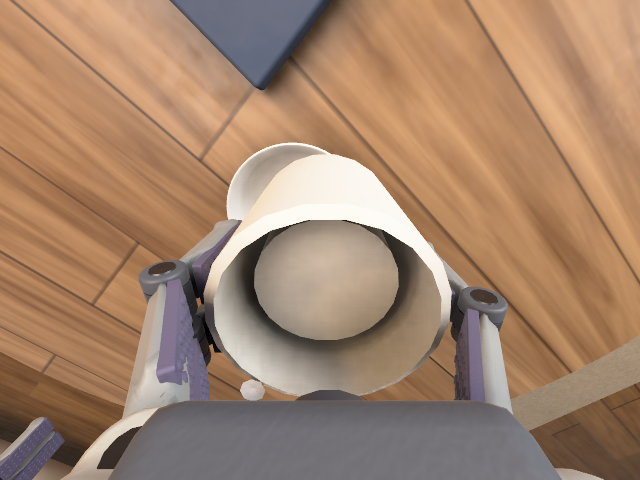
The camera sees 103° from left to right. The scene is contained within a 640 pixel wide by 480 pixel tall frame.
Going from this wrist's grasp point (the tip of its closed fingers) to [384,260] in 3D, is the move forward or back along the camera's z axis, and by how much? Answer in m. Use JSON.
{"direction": "back", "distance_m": 0.032}

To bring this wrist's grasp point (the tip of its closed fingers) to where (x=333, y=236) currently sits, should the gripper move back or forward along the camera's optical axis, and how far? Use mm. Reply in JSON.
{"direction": "back", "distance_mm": 36}

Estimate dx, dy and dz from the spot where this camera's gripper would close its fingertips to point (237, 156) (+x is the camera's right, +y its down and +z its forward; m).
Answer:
(-0.093, -0.105, 0.146)

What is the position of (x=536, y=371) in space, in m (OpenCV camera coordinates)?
(0.351, 0.213, 0.412)

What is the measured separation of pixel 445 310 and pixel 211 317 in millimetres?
78

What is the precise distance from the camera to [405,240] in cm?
7.3

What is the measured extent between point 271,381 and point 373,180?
98 millimetres

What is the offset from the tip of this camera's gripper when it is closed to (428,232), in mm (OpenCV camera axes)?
(131, -23, 181)

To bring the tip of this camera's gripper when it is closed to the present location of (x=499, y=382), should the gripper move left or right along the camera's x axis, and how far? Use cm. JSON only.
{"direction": "right", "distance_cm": 4.3}

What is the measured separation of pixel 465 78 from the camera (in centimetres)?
24.6

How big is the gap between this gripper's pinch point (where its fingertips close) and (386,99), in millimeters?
207

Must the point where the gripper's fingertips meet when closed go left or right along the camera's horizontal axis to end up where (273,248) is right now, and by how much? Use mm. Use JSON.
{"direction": "left", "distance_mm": 21}

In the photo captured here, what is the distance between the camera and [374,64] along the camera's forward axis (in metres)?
0.24

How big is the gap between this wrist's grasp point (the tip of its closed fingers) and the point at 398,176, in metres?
0.20

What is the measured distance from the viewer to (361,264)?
0.331 feet

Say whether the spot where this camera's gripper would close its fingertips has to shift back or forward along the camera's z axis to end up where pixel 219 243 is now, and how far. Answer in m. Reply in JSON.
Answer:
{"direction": "back", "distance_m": 0.024}

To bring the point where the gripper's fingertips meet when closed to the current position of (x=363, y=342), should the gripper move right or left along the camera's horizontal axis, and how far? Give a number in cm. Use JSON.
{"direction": "right", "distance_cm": 1.8}

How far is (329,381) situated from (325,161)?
0.10 meters

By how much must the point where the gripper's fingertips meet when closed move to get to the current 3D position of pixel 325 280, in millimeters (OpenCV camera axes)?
(-1, 3, -28)

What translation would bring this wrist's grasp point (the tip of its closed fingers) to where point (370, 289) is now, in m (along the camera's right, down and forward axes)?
(0.018, 0.007, -0.026)
